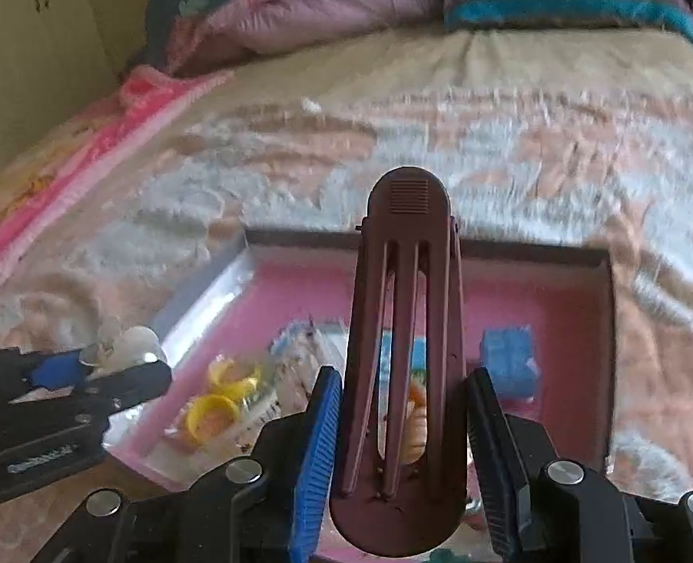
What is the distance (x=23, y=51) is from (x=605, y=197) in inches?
109.72

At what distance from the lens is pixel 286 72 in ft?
3.410

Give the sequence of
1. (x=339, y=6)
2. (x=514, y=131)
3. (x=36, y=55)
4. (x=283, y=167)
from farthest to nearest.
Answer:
1. (x=36, y=55)
2. (x=339, y=6)
3. (x=283, y=167)
4. (x=514, y=131)

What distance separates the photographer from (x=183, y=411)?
0.305 meters

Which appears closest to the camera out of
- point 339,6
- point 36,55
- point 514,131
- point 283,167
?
point 514,131

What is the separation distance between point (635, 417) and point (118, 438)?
0.328m

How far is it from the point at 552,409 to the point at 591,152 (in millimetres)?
328

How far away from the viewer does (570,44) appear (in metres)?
0.777

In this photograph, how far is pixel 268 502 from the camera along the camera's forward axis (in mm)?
75

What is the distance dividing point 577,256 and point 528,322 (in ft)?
0.184

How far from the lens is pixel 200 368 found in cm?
33.8

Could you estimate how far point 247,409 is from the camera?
11.12 inches

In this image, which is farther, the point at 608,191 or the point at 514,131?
the point at 514,131

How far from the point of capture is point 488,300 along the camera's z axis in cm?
31.5

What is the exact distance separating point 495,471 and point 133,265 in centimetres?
47.6

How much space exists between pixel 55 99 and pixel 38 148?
134.9 cm

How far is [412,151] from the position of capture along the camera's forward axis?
524 millimetres

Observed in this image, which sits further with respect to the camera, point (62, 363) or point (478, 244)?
point (478, 244)

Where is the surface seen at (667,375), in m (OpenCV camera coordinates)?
(0.183, 0.057, 0.223)

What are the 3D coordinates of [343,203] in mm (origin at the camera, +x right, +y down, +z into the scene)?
(-3, -78, 469)

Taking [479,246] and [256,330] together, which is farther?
[256,330]

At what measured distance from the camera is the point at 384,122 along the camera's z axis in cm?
59.4

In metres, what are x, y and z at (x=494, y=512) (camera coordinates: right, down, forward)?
(0.026, 0.043, 0.076)
